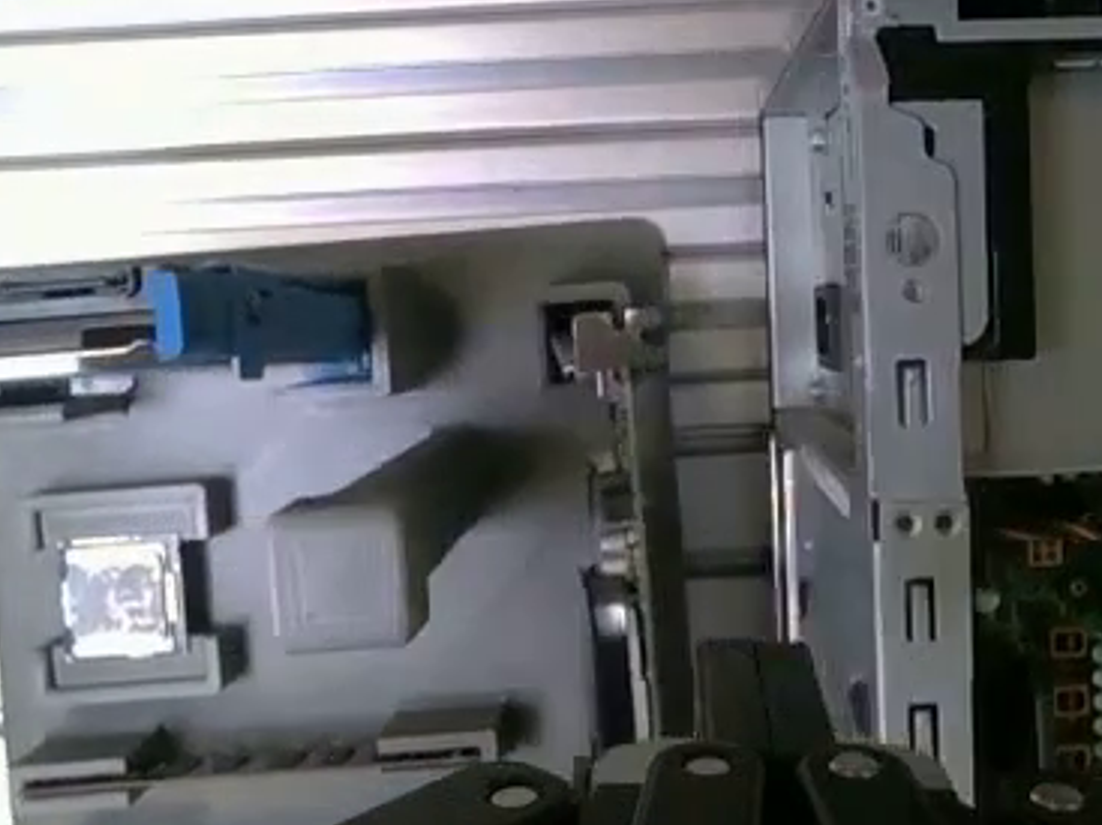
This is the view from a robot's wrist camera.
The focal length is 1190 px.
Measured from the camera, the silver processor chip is 36 centimeters away.
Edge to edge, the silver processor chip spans 4 centimeters.
